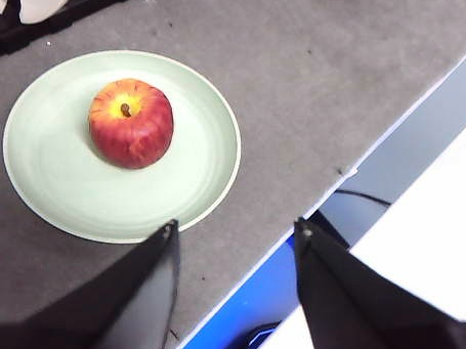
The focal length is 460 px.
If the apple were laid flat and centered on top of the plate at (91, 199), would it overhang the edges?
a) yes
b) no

b

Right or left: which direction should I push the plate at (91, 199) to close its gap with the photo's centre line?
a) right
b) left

a

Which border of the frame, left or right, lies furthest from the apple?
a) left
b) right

b

